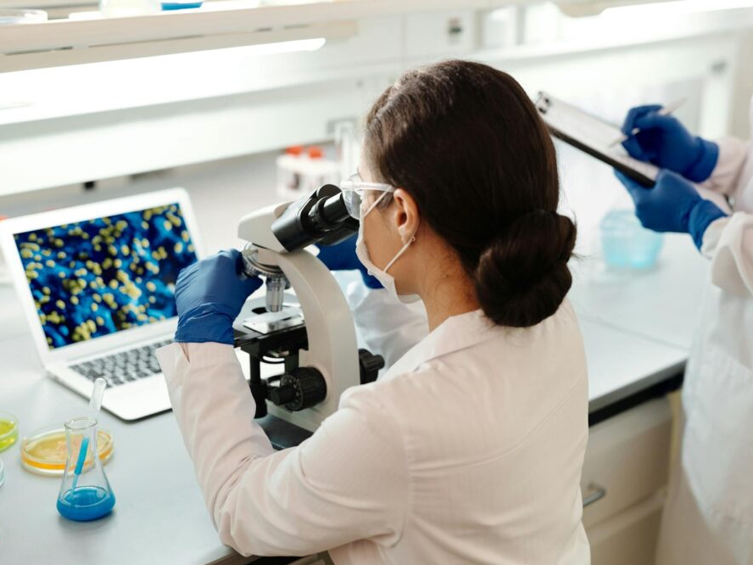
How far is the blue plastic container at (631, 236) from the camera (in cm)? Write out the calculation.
Endpoints: (600, 238), (664, 238)
True span ~ 17.9 cm
Span in the image = 664 - 600 = 64 px
Focal length ~ 910 px
Depth = focal length * true span / span in the image = 910 * 17.9 / 64 = 254.5 cm
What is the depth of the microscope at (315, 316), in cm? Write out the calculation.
Endpoints: (270, 207), (311, 432)
True span ~ 35.2 cm
Span in the image = sqrt((311 - 270)**2 + (432 - 207)**2) = 229 px
Depth = focal length * true span / span in the image = 910 * 35.2 / 229 = 139.9 cm
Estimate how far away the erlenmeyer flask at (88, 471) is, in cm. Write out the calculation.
Endpoints: (86, 417), (85, 522)
True span ~ 14.8 cm
Span in the image = sqrt((86 - 85)**2 + (522 - 417)**2) = 105 px
Depth = focal length * true span / span in the image = 910 * 14.8 / 105 = 128.3 cm
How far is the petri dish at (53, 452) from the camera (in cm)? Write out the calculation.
Endpoints: (21, 463), (112, 437)
True span ~ 15.1 cm
Span in the image = sqrt((112 - 21)**2 + (463 - 437)**2) = 95 px
Depth = focal length * true span / span in the image = 910 * 15.1 / 95 = 144.6 cm
